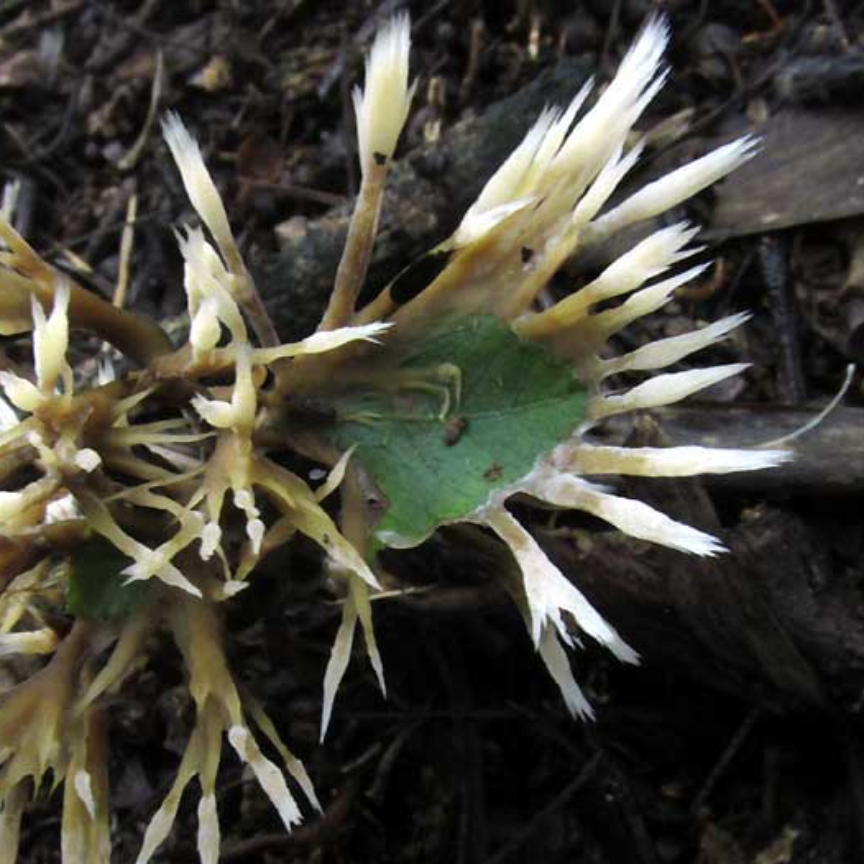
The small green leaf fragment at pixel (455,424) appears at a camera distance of 4.2 in.
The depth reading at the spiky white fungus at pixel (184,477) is 4.2 in.
